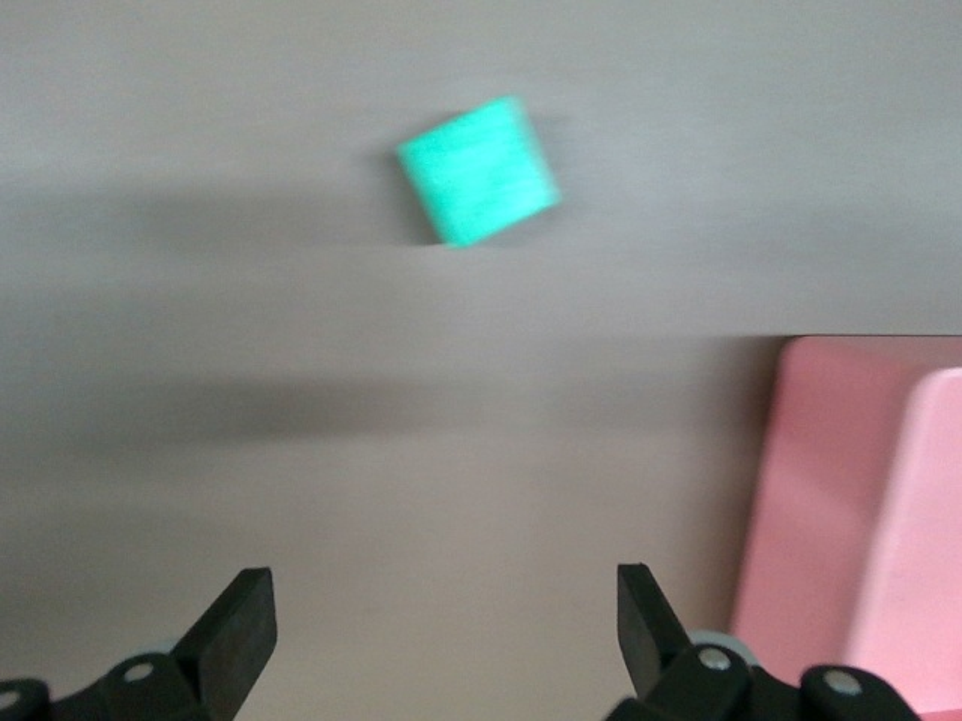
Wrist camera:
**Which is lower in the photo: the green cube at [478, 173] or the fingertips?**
the fingertips

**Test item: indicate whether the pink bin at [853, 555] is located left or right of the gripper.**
right

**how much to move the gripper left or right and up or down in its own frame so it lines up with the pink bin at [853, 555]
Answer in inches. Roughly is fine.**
8 inches right and 2 inches down

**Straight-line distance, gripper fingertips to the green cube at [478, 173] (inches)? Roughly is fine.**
6 inches

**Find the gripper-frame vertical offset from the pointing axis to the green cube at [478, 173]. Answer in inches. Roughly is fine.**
5 inches up

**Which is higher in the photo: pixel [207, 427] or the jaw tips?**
pixel [207, 427]

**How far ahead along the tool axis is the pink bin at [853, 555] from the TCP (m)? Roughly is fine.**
0.11 metres

